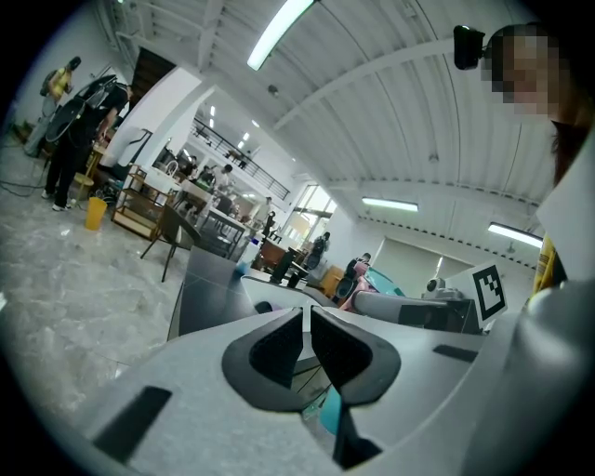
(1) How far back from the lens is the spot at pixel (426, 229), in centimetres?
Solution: The depth is 295.7 centimetres.
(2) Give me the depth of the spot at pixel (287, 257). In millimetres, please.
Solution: Depth: 691 millimetres.
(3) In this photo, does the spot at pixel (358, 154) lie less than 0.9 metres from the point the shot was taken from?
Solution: No
